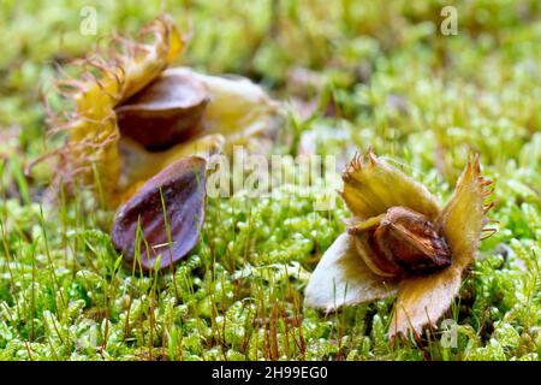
Seen from the camera, the point at x=274, y=236 lies at a depth of 15.8 centimeters.
The open husk with pointed spines located at x=368, y=211 and the dark purple beech nut located at x=154, y=218 are 3.1 centimeters apart.
The segment joining the point at x=528, y=309 and the point at x=131, y=87 has a length of 6.6 centimeters.
Seen from the camera, the open husk with pointed spines located at x=368, y=211 lies at a depth of 14.1 centimeters.
The camera is separated from the dark purple beech nut located at x=154, y=218 by 15.2 centimeters.
